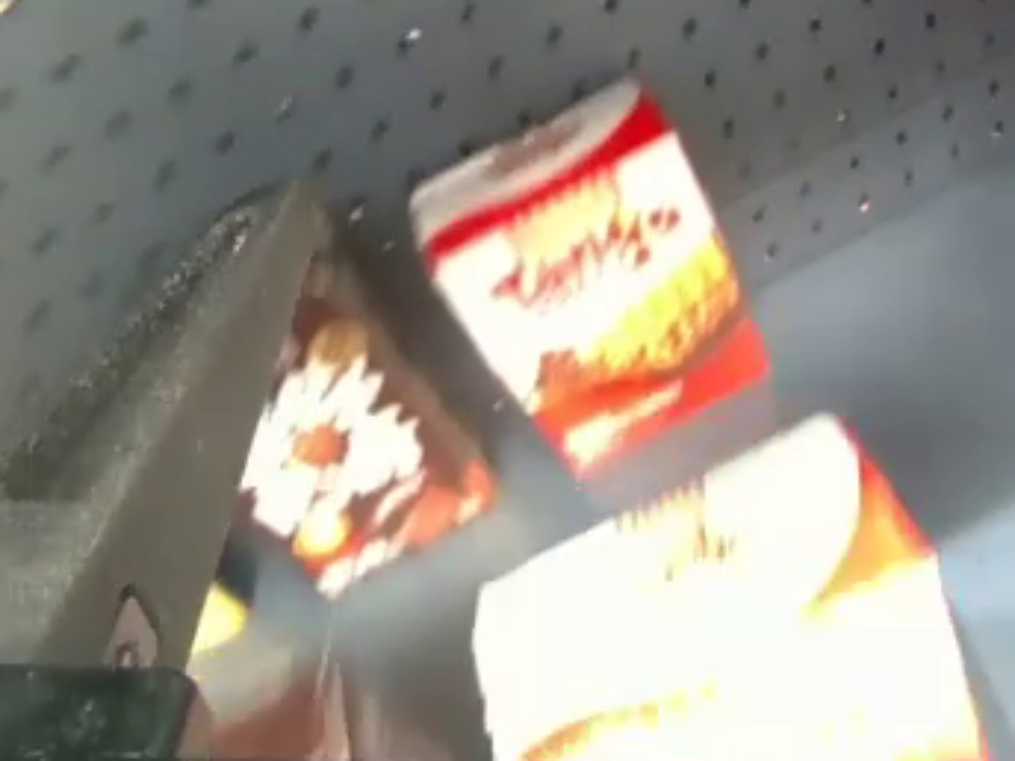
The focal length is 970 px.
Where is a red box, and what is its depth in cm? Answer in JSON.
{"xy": [567, 234], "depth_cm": 34.9}
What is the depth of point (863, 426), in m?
0.391
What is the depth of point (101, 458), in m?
0.077
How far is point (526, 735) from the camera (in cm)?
19.6
